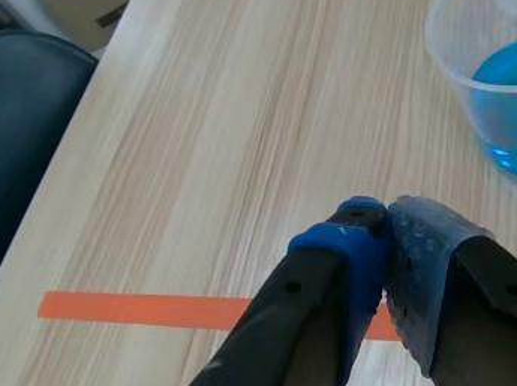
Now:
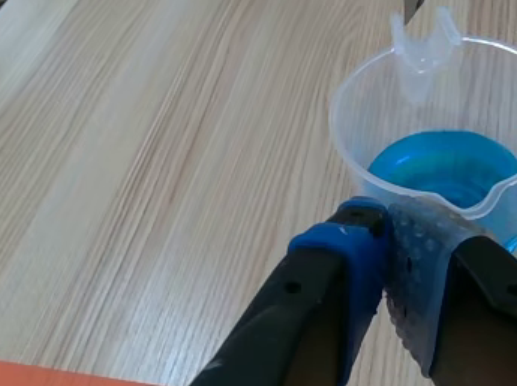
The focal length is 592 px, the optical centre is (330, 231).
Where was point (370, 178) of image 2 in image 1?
[470, 83]
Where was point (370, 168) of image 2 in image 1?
[475, 77]
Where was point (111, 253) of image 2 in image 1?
[252, 196]
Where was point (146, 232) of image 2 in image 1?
[278, 174]
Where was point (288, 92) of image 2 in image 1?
[389, 27]
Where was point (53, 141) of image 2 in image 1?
[189, 110]
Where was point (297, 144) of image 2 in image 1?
[403, 74]
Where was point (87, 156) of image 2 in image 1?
[219, 118]
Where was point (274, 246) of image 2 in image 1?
[392, 170]
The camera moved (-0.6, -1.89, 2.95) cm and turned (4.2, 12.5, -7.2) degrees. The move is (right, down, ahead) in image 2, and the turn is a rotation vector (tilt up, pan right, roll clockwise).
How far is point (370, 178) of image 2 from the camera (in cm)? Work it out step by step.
Same point in image 1: (470, 83)
Lens distortion: small
Without the rotation = (470, 83) rotated by (-4.2, -12.5, 7.2) degrees = (351, 142)
Shift in y = 142 - 178 = -36 px
Pixels from centre = 142 - 231 = -89 px
Depth = (focal length * move down - pixels from centre * move ahead) / shift = (592 * (-1.89) - (-89) * 2.95) / (-36) = (-1118.88 - (-262.55)) / (-36) = -856.33 / (-36) = 23.8 cm
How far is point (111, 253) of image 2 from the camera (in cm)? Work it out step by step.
Same point in image 1: (252, 196)
Lens distortion: small
Without the rotation = (252, 196) rotated by (-4.2, -12.5, 7.2) degrees = (118, 220)
Shift in y = 220 - 253 = -33 px
Pixels from centre = 220 - 231 = -11 px
Depth = (focal length * move down - pixels from centre * move ahead) / shift = (592 * (-1.89) - (-11) * 2.95) / (-33) = (-1118.88 - (-32.45)) / (-33) = -1086.43 / (-33) = 32.9 cm
